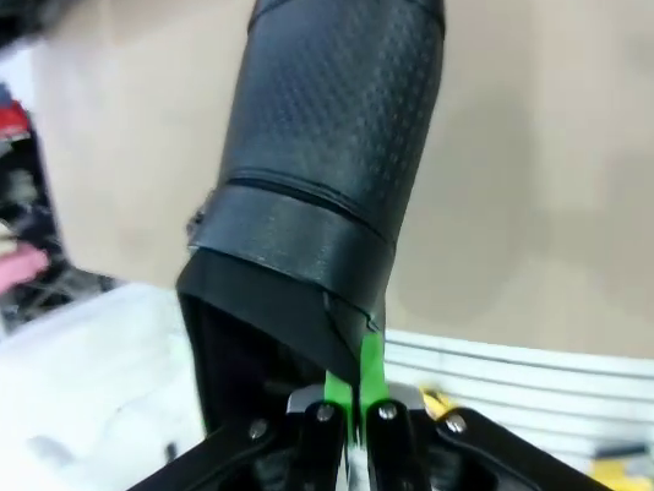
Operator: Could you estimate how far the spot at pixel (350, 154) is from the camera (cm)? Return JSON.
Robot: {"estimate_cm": 12.9}
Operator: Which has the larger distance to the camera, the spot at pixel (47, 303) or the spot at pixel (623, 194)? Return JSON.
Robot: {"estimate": "spot at pixel (47, 303)"}
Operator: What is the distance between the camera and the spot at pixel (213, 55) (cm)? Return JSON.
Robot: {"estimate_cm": 36.0}
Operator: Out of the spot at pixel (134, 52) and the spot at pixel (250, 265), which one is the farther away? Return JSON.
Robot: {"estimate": "spot at pixel (134, 52)"}
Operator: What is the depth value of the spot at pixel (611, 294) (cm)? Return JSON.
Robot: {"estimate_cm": 24.2}
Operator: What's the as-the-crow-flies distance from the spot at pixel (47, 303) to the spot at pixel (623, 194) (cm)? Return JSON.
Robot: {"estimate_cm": 355.8}
